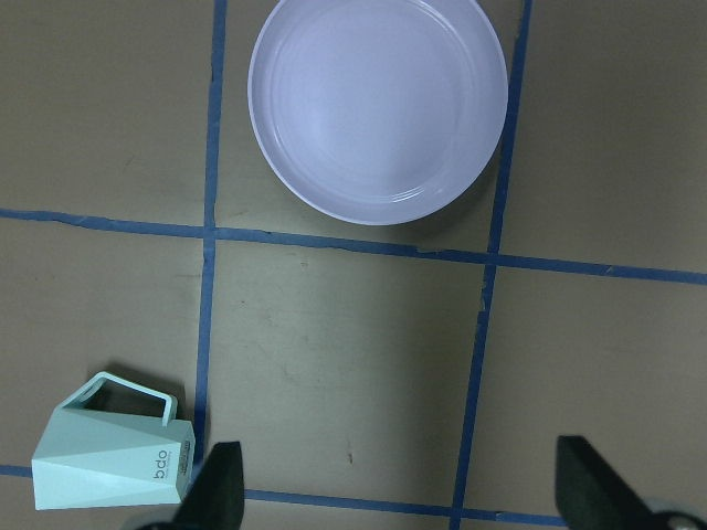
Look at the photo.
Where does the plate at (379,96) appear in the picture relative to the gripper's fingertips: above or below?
Above.
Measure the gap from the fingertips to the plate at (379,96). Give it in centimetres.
Approximately 32.2 centimetres.
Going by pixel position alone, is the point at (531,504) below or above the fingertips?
Below.
